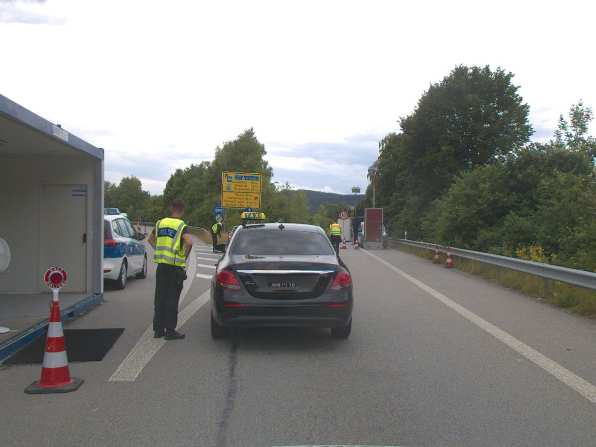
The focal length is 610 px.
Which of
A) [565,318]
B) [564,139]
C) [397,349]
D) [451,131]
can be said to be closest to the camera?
[397,349]

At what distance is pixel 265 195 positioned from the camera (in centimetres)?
6193

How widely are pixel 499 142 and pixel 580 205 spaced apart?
21298 mm

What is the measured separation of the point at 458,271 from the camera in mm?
21073

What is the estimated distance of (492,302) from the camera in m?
12.1

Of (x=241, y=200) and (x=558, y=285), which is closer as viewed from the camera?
(x=558, y=285)

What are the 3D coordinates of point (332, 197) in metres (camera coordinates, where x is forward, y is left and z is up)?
(41.84, -2.38, 1.71)

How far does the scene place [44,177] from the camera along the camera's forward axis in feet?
38.4

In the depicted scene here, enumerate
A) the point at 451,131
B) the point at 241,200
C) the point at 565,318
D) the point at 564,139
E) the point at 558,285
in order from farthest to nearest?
the point at 241,200
the point at 451,131
the point at 564,139
the point at 558,285
the point at 565,318

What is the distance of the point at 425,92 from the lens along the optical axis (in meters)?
42.4

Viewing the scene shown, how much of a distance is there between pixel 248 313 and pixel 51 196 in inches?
256

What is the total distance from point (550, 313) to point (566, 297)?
160cm

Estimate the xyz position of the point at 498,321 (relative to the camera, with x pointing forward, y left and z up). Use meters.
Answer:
(9.66, -3.20, -1.49)

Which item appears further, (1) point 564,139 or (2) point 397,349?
(1) point 564,139

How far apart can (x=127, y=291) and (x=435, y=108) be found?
31750mm

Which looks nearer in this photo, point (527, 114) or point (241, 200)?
point (527, 114)

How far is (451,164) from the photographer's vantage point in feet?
132

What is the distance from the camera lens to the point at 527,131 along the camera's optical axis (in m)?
41.7

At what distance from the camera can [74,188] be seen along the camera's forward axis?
1181cm

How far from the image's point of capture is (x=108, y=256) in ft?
43.2

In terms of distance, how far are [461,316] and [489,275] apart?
29.0 ft

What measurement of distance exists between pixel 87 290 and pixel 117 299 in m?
0.60

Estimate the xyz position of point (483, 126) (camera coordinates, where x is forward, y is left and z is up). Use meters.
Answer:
(39.31, -12.05, 6.00)
